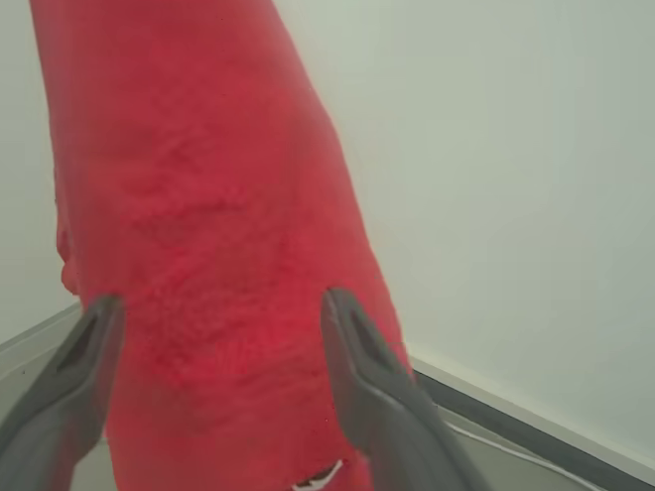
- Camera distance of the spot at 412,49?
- about 600 millimetres
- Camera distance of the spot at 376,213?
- about 722 millimetres
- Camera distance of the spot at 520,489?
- about 584 millimetres
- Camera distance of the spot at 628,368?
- about 616 millimetres
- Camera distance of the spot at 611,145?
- about 536 millimetres
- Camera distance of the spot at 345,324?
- about 97 millimetres
